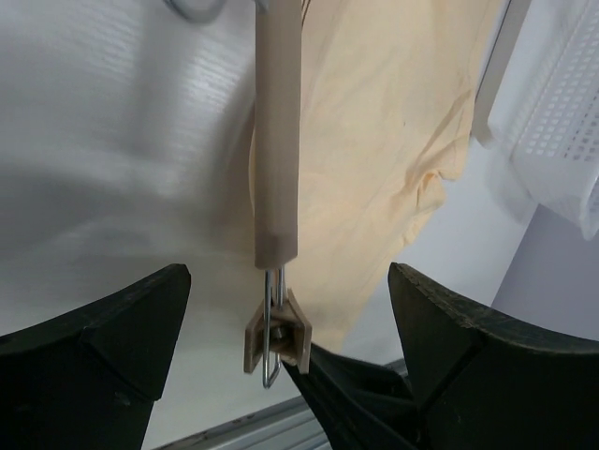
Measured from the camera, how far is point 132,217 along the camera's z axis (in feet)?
0.574

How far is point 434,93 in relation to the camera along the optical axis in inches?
12.16

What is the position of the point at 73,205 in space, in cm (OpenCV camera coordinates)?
(-9.8, -1.0, 15.6)

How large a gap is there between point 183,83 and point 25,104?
0.204 ft

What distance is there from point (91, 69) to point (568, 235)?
0.818m

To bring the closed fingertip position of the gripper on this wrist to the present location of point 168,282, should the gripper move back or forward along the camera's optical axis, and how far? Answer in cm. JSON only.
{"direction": "back", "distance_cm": 2.0}

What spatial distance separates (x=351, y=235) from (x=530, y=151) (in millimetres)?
329

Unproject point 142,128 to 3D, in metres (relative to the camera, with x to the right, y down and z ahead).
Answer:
(-0.071, -0.045, 0.163)

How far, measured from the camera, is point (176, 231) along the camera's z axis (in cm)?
19.3

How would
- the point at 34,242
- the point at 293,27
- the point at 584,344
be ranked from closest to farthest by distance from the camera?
the point at 584,344, the point at 293,27, the point at 34,242

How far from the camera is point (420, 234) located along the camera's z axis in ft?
1.300

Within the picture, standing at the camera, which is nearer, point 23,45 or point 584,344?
point 584,344

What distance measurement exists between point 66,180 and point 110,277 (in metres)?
0.053

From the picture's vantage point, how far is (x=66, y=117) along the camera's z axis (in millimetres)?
142

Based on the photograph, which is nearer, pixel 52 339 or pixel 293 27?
pixel 52 339

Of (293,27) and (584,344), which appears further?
(293,27)

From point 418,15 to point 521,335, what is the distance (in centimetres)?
25.8

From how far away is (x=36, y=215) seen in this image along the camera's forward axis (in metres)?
0.148

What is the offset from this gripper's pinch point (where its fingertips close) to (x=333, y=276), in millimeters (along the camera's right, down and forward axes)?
(32, 22, 156)

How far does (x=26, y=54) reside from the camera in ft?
0.419

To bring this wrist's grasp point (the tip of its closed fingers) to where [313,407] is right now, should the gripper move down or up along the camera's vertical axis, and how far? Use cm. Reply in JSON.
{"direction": "down", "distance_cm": 7.2}

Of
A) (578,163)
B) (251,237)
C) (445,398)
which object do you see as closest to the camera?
(445,398)

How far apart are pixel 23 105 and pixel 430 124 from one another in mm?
288

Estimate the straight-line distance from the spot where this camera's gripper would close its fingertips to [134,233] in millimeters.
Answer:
83

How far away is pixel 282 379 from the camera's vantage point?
0.315 m

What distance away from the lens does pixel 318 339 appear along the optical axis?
1.086ft

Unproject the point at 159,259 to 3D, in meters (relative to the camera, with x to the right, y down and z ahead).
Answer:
(-0.075, 0.015, 0.193)
